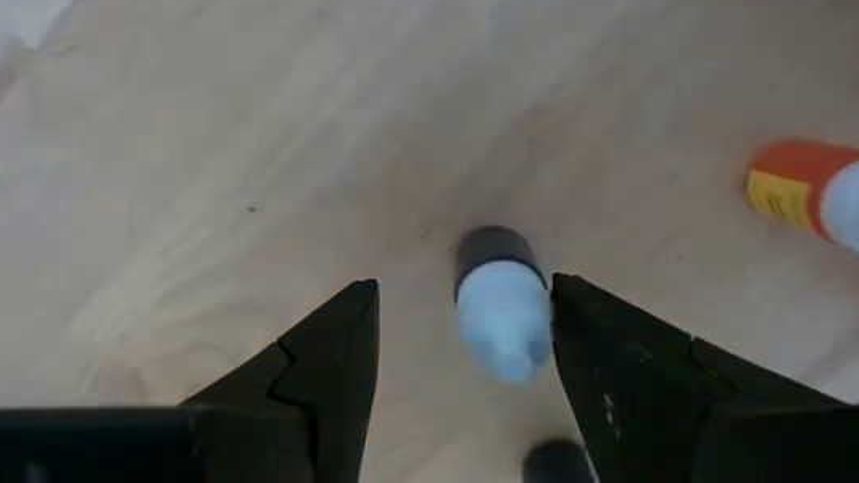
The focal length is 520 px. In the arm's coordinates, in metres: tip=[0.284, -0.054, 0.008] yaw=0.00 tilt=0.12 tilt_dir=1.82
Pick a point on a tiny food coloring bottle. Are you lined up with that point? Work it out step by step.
Tiny food coloring bottle: at (502, 305)
Where the gripper would land: (460, 289)
Gap right in the picture: about 0.006 m
Gap up in the picture: about 0.006 m (measured in the arm's xy plane; from this camera angle, the point appears below the landing spot)
Picture right, in the arm's axes = (cos(yaw), sin(yaw)) = (cos(0.00), sin(0.00)) = (1.000, 0.000)
Picture up, in the arm's axes = (-sin(yaw), cos(yaw)) = (0.000, 1.000)
Move = gap right * picture right + gap up * picture up = 0.006 * (1.000, 0.000) + 0.006 * (0.000, 1.000) = (0.006, 0.006) m
Goal = tip + move = (0.284, -0.054) + (0.006, 0.006) = (0.290, -0.048) m
Length of the move = sqrt(0.006^2 + 0.006^2) = 0.008 m
Lined up (within 0.02 m)? 0.008 < 0.02, so yes
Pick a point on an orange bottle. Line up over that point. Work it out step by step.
Orange bottle: at (837, 202)
Where the gripper would land: (460, 289)
Gap right in the picture: about 0.064 m
Gap up in the picture: about 0.022 m
Picture right, in the arm's axes = (cos(yaw), sin(yaw)) = (cos(0.00), sin(0.00)) = (1.000, 0.000)
Picture up, in the arm's axes = (-sin(yaw), cos(yaw)) = (0.000, 1.000)
Move = gap right * picture right + gap up * picture up = 0.064 * (1.000, 0.000) + 0.022 * (0.000, 1.000) = (0.064, 0.022) m
Goal = tip + move = (0.284, -0.054) + (0.064, 0.022) = (0.348, -0.032) m
Length of the move = sqrt(0.064^2 + 0.022^2) = 0.068 m
Lined up already (within 0.02 m)? 0.068 >= 0.02, so no
